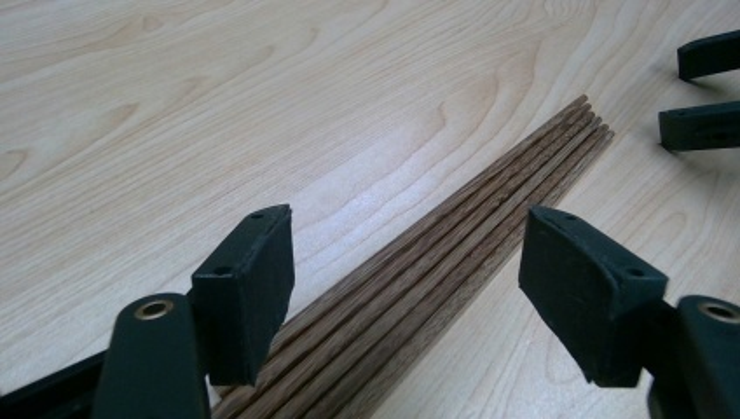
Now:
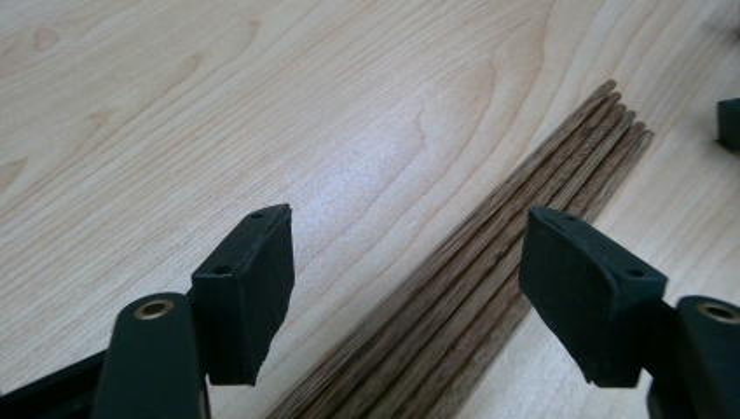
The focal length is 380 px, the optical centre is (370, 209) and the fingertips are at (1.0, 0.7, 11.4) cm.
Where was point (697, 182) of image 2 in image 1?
[645, 169]
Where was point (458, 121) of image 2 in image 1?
[470, 111]
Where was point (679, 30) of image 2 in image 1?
[634, 69]
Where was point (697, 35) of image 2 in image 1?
[647, 73]
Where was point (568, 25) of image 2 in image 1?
[552, 56]
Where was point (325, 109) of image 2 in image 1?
[369, 93]
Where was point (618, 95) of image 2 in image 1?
[589, 105]
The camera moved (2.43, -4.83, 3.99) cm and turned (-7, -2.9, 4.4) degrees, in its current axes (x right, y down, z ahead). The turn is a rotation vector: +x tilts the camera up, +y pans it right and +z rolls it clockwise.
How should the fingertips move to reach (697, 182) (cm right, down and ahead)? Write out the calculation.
In image 1: (645, 169)
Lens distortion: small
Without the rotation = (645, 169) rotated by (7, 2.9, -4.4) degrees = (677, 95)
Parallax in y = 95 - 182 = -87 px
Pixels from centre = 95 - 209 = -114 px
Depth = (focal length * move down - pixels from centre * move ahead) / parallax = (380 * (-4.83) - (-114) * 3.99) / (-87) = (-1835.4 - (-454.86)) / (-87) = -1380.54 / (-87) = 15.9 cm
Right of the camera = (x - centre x) * depth / focal length = (697 - 370) * 15.9 / 380 = 13.7 cm
Down from the camera = (y - centre y) * depth / focal length = (182 - 209) * 15.9 / 380 = -1.1 cm
Offset = (right, down, depth) - fingertips = (13.7, -1.1, 15.9) - (1.0, 0.7, 11.4) = (12.7, -1.8, 4.5) cm
Is that point where the fingertips would close? no
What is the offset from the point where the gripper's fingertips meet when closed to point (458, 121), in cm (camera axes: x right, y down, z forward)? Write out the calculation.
In image 1: (470, 111)
Lens distortion: small
Without the rotation = (470, 111) rotated by (7, 2.9, -4.4) degrees = (485, 49)
Parallax in y = 49 - 121 = -72 px
Pixels from centre = 49 - 209 = -160 px
Depth = (focal length * move down - pixels from centre * move ahead) / parallax = (380 * (-4.83) - (-160) * 3.99) / (-72) = (-1835.4 - (-638.4)) / (-72) = -1197 / (-72) = 16.6 cm
Right of the camera = (x - centre x) * depth / focal length = (458 - 370) * 16.6 / 380 = 3.8 cm
Down from the camera = (y - centre y) * depth / focal length = (121 - 209) * 16.6 / 380 = -3.8 cm
Offset = (right, down, depth) - fingertips = (3.8, -3.8, 16.6) - (1.0, 0.7, 11.4) = (2.8, -4.5, 5.2) cm
Is that point where the fingertips would close? no
